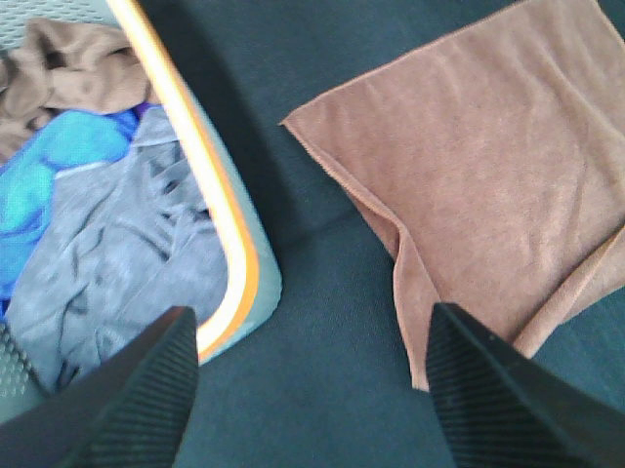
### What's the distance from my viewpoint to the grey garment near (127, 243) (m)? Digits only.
0.397

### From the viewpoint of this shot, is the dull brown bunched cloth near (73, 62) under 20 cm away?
No

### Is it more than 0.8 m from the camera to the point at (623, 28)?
No

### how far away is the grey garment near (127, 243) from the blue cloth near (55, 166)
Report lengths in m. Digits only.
0.109

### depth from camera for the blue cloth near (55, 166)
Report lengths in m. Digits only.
0.433

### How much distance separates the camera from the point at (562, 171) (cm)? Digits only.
44.1

